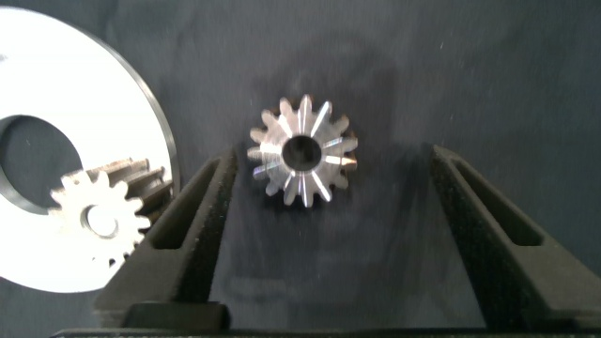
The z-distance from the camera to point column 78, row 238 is 12 centimeters.
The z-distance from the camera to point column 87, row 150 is 14 centimeters.
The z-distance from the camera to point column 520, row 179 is 13 centimeters.
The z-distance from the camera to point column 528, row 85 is 12 centimeters.
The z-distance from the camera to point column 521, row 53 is 12 centimeters.
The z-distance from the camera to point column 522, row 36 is 12 centimeters.
